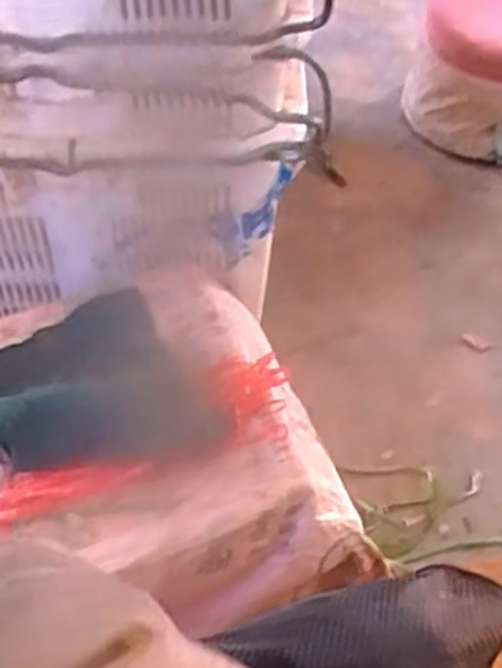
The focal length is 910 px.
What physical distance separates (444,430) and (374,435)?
0.313 feet

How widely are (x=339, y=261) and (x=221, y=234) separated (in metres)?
0.363

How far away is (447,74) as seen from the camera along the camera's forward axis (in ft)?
5.248

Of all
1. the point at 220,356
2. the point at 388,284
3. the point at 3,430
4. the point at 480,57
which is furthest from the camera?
the point at 480,57

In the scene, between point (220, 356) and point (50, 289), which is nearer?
point (220, 356)

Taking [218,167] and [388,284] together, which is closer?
[218,167]

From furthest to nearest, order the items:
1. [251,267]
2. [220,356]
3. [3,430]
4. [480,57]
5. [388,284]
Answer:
[480,57] → [388,284] → [251,267] → [220,356] → [3,430]

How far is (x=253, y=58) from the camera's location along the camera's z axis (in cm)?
89.7

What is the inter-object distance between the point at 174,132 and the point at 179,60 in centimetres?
8.4

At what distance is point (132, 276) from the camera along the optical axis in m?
1.047

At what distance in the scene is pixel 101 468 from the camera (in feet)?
2.860

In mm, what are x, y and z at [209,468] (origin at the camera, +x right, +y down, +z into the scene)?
(-41, 131, 878)

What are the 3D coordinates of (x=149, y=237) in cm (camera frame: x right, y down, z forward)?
(-11.6, -11.0, 107.0)

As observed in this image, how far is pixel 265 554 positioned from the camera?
0.850 metres

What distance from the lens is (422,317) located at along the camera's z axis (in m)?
1.372

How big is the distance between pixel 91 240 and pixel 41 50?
0.258m

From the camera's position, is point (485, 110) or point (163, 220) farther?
point (485, 110)

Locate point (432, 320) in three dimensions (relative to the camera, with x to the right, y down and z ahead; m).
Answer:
(0.274, -0.020, 1.369)

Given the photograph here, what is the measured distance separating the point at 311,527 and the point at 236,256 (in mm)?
373

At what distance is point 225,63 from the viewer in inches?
35.35

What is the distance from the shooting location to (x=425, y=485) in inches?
43.44

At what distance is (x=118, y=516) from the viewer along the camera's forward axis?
0.841 meters

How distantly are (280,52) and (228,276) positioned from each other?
297mm
